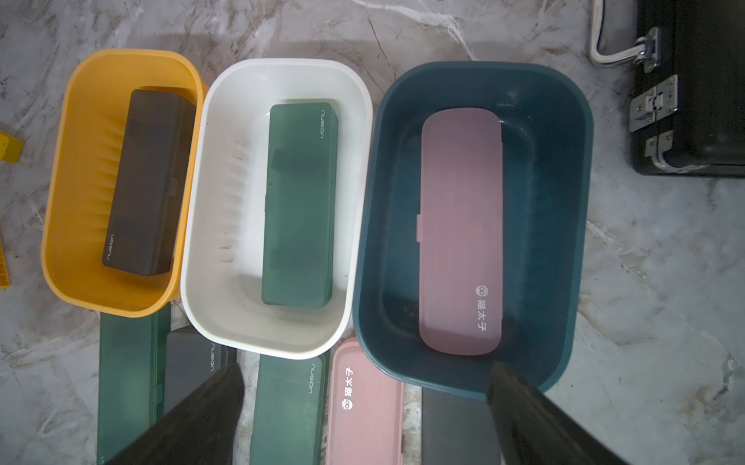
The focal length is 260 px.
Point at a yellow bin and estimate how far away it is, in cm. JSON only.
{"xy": [99, 288], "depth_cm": 28.0}
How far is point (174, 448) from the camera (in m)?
0.065
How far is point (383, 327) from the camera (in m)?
0.259
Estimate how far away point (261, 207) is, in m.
0.302
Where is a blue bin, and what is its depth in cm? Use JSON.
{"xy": [539, 104], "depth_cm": 22.2}
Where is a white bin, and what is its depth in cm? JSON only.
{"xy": [229, 314], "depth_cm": 26.1}
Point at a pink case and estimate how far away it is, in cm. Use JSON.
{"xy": [459, 220], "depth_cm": 24.3}
